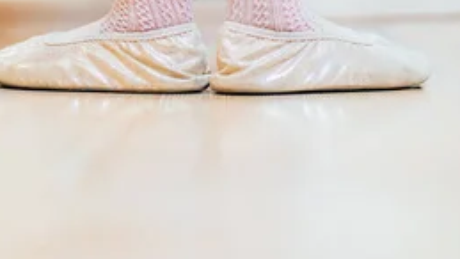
The true length of the right ballet slipper near (311,61), not its pixel size, is 0.17 m.
The depth of the right ballet slipper near (311,61) is 1.20 m.
In the real scene, the left ballet slipper near (105,61) and the right ballet slipper near (311,61) are separated by 0.17 m, point to point.
To fit around the right ballet slipper near (311,61), the fingers should spread 0.05 m.
